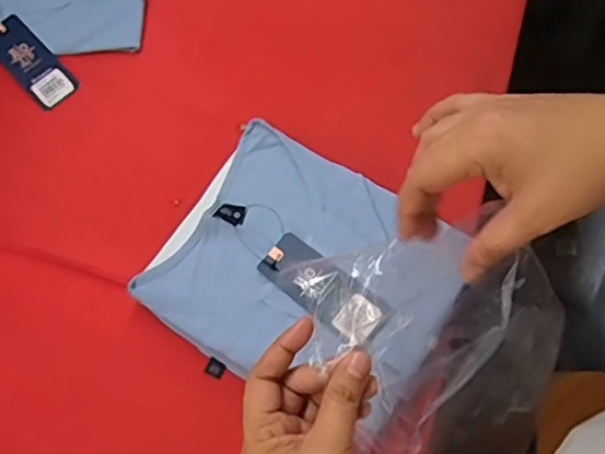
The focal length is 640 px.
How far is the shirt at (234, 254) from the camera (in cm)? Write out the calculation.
Edges: (356, 173), (211, 363)
True size ≈ 21.6 cm
Size in pixels = sqrt((356 - 211)^2 + (363 - 173)^2) = 239 px
Distance = focal length * true size / size in pixels = 640 * 21.6 / 239 = 57.8 cm
